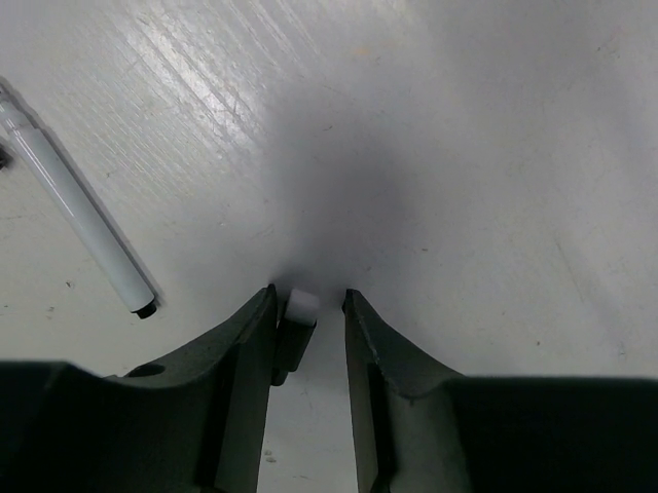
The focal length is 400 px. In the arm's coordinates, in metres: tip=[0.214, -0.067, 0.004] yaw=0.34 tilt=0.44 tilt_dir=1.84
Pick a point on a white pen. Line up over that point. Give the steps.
White pen: pixel (28, 141)
Spot straight below the gripper: (311, 296)
Gap right in the image ≈ -0.088 m
Gap up in the image ≈ 0.057 m
Image right, in the arm's axes = (cos(yaw), sin(yaw)) = (cos(0.34), sin(0.34)) = (0.943, 0.333)
Image up, in the arm's axes = (-sin(yaw), cos(yaw)) = (-0.333, 0.943)
Move = gap right × image right + gap up × image up = -0.088 × (0.943, 0.333) + 0.057 × (-0.333, 0.943) = (-0.102, 0.024) m
Goal = tip + move = (0.214, -0.067) + (-0.102, 0.024) = (0.112, -0.043) m
Length of the move = √((-0.102)² + 0.024²) = 0.105 m
Lined up already (within 0.02 m)? 0.105 ≥ 0.02, so no
